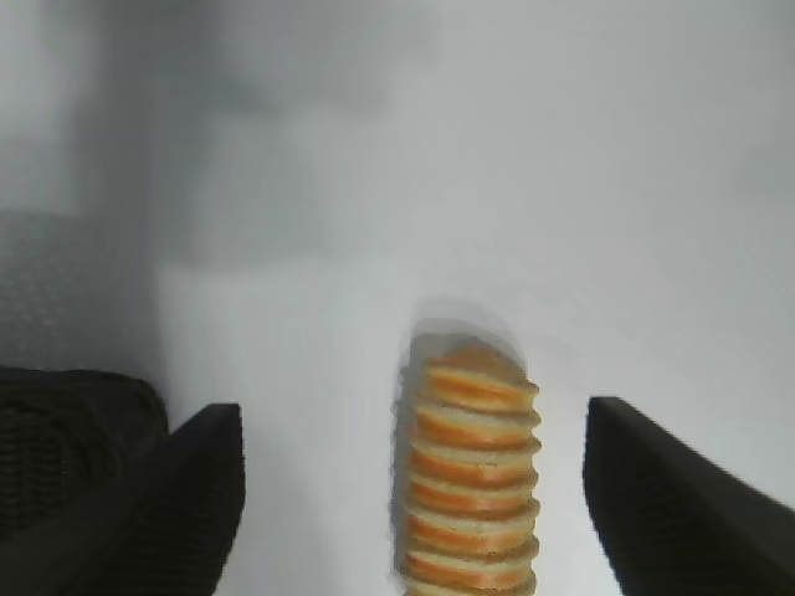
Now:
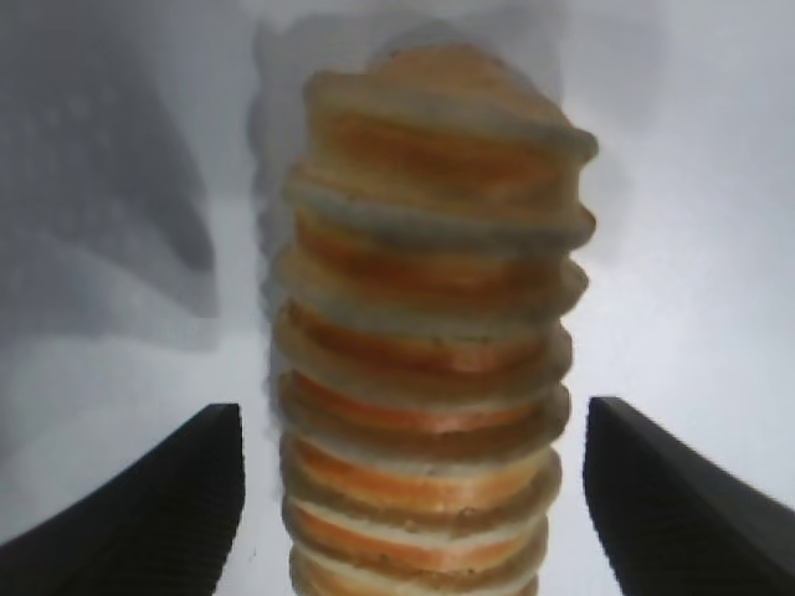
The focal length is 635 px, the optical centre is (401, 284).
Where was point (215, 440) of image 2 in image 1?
on the gripper
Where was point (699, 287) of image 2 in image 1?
[602, 377]
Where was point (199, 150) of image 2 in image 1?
[353, 311]
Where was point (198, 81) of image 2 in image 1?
[355, 280]
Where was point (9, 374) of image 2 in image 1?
[244, 427]
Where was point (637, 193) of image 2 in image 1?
[562, 328]
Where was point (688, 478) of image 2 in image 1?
on the gripper
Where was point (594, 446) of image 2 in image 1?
on the gripper
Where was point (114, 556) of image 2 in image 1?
on the gripper
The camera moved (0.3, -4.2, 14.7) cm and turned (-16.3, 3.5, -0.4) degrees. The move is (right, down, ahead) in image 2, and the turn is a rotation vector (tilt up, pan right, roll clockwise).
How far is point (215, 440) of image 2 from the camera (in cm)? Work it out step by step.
Match in image 1: it moves with the camera, so can't triangulate
Estimated depth ≈ 10.4 cm
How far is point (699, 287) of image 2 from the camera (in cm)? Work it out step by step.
Match in image 1: (602, 377)
Lens distortion: small
Corrected for the turn = (602, 377) rotated by (16.3, -3.5, 0.4) degrees = (560, 196)
Parallax in x = 560 - 699 = -139 px
Pixels from centre = 560 - 401 = 159 px
Depth = (focal length × move right - pixels from centre × move ahead) / parallax = (635 × 0.3 - 159 × 14.7) / (-139) = (190.5 - 2337.3) / (-139) = -2146.8 / (-139) = 15.4 cm
